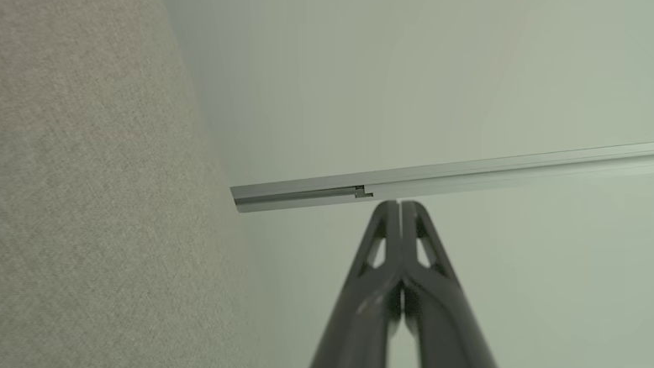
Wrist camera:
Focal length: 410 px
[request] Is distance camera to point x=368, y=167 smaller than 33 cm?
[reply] no
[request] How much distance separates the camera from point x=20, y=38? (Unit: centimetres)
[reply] 19.0 cm
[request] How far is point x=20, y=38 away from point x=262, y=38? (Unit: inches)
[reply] 11.5 in
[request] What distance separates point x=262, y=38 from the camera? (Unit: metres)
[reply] 0.459 m
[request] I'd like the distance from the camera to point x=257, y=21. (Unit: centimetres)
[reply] 45.2 cm
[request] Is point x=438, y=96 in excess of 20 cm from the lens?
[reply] yes
